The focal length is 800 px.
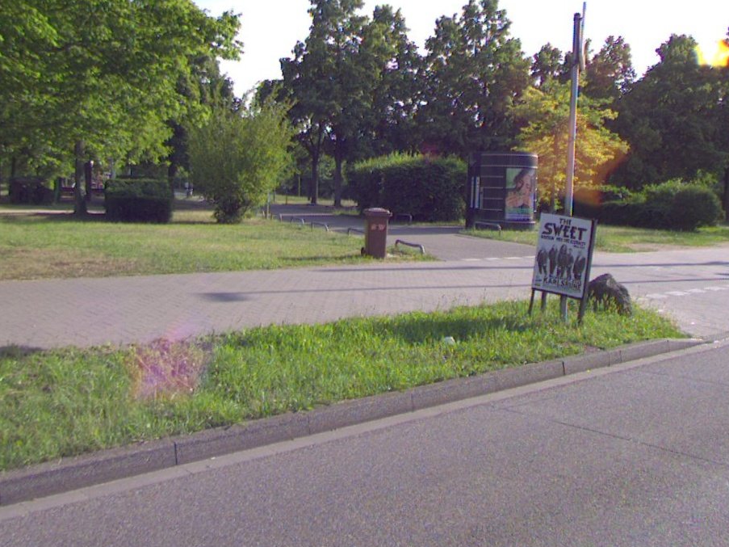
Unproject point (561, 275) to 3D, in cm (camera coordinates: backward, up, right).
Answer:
(-927, -1, 221)

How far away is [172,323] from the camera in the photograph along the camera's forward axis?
7.64 m

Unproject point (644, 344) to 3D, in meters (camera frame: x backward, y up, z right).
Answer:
(-8.36, -0.67, 2.80)

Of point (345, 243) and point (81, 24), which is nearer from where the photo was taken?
point (81, 24)

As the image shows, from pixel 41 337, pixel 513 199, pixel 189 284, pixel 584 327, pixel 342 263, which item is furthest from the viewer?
pixel 513 199

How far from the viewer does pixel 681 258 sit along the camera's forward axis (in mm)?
18762

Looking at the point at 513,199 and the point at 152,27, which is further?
the point at 513,199

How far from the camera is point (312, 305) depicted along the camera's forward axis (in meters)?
9.26

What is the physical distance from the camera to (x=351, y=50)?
48168 mm

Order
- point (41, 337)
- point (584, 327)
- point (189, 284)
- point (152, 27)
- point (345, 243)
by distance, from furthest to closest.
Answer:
point (345, 243) → point (152, 27) → point (189, 284) → point (584, 327) → point (41, 337)

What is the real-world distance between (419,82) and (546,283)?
41011 millimetres

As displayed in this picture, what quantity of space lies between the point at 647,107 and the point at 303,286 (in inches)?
1920

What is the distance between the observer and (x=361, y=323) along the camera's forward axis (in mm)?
7947

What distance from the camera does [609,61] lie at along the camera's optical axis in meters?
53.6

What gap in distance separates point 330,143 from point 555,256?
39.6 metres

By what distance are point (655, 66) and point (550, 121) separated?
24550 millimetres

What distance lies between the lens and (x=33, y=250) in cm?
1409

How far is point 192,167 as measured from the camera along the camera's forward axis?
27.8m

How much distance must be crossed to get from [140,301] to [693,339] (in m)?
6.06

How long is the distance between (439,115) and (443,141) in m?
3.44

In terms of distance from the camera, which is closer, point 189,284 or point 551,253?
point 551,253

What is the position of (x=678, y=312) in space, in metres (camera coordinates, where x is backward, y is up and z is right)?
(-10.85, -0.47, 4.09)

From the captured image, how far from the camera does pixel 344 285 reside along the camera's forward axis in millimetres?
10919
